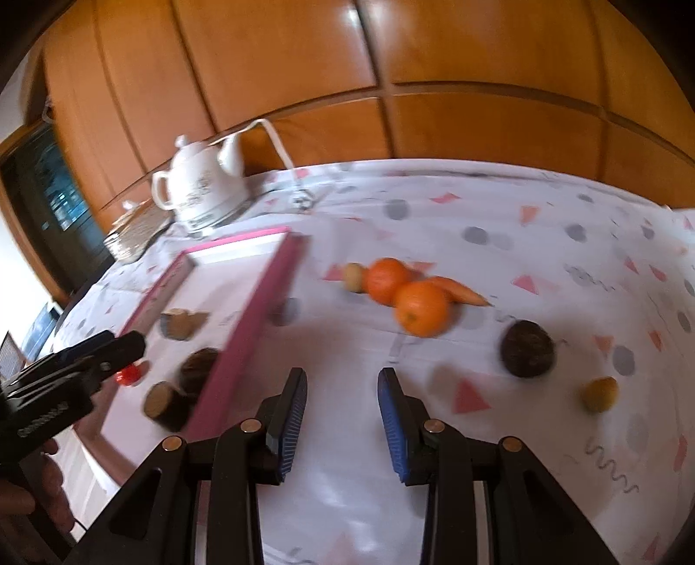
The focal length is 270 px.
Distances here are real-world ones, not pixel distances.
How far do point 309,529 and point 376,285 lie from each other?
0.178 meters

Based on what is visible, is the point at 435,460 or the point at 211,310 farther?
the point at 211,310

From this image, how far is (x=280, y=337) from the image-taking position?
0.712 feet

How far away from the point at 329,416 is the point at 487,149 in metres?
0.441

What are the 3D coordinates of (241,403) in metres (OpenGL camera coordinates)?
(-0.074, -0.075, -0.180)

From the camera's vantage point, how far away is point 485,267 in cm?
22.9

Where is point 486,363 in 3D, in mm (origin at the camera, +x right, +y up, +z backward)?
(101, -42, -164)

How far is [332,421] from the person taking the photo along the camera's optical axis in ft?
0.525

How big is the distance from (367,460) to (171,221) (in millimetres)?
739

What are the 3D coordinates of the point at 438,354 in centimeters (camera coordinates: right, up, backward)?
(6.9, -3.6, -17.9)

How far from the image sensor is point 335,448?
0.146m

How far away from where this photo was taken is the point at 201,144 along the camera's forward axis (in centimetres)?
37.9

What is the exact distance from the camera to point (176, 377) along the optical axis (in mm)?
208

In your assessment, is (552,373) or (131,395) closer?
(552,373)

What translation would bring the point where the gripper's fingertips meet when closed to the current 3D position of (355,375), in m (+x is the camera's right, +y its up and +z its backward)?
(0.009, -0.014, -0.052)

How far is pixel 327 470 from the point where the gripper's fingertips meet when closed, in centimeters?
6.4

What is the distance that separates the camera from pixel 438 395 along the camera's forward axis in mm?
158

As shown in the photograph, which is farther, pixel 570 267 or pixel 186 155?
pixel 186 155

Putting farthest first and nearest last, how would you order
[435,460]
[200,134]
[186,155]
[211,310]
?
1. [200,134]
2. [186,155]
3. [211,310]
4. [435,460]

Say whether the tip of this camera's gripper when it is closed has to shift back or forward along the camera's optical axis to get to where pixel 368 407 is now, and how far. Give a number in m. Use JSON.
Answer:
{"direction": "forward", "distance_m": 0.033}

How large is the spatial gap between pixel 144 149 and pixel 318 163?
0.599m

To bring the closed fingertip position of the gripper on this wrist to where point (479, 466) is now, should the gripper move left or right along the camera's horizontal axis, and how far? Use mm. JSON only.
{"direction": "right", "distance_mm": 39}

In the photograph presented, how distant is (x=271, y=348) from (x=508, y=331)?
181mm

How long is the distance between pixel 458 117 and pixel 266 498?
0.510 meters

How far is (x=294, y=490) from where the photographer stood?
13.0 cm

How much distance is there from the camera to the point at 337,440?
5.89 inches

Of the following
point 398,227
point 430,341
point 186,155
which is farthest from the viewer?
point 186,155
